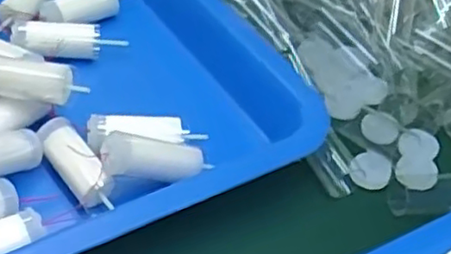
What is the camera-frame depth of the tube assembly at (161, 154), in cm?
32.9
